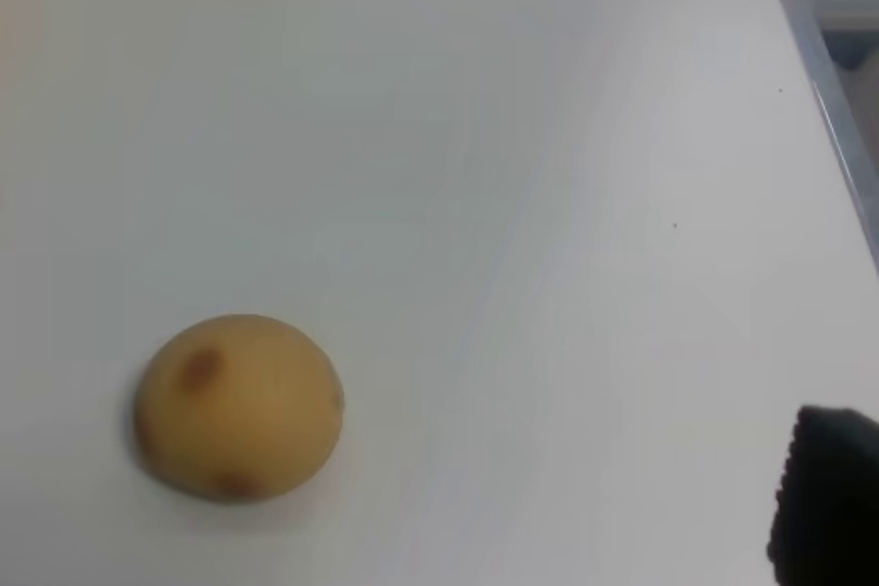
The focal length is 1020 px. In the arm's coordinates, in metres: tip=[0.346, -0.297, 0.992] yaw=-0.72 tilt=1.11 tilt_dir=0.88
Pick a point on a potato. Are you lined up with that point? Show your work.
Potato: at (240, 404)
Where the gripper would land, going straight down: below the picture
Offset right in the picture ~ -0.037 m
Offset up in the picture ~ 0.126 m
Picture right, in the arm's axes = (cos(yaw), sin(yaw)) = (cos(-0.72), sin(-0.72)) = (0.752, -0.659)
Picture up, in the arm's axes = (-sin(yaw), cos(yaw)) = (0.659, 0.752)
Move = offset right * picture right + offset up * picture up = -0.037 * (0.752, -0.659) + 0.126 * (0.659, 0.752) = (0.055, 0.119) m
Goal = tip + move = (0.346, -0.297) + (0.055, 0.119) = (0.401, -0.178) m
Distance to move = sqrt(0.055**2 + 0.119**2) = 0.131 m
Lined up (within 0.02 m)? 0.131 >= 0.02, so no
